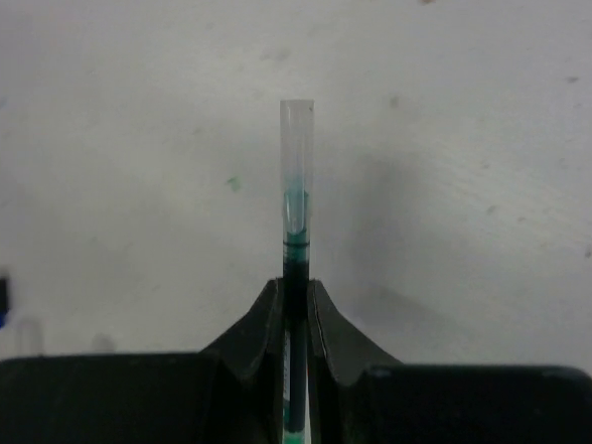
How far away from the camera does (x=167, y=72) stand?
0.20 meters

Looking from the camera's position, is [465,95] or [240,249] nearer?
[465,95]

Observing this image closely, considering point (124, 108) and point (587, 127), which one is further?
point (124, 108)

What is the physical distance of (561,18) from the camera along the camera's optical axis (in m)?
0.16

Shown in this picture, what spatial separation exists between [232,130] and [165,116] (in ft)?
0.12

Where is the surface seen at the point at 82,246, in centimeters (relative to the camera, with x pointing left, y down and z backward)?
(12.4, 1.4, -23.0)

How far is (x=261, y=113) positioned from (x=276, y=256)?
71mm

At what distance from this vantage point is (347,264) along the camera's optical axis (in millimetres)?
192

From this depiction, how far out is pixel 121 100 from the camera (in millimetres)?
212

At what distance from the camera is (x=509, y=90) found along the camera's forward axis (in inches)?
6.53

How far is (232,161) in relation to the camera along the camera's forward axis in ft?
0.66

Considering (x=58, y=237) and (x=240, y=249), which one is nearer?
(x=240, y=249)

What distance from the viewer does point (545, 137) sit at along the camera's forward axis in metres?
0.16

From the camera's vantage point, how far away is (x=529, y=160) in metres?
0.17

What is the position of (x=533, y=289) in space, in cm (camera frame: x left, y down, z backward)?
(-10.5, 3.0, -17.2)

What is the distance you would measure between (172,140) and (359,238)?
0.358 feet

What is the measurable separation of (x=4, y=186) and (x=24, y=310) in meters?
0.08
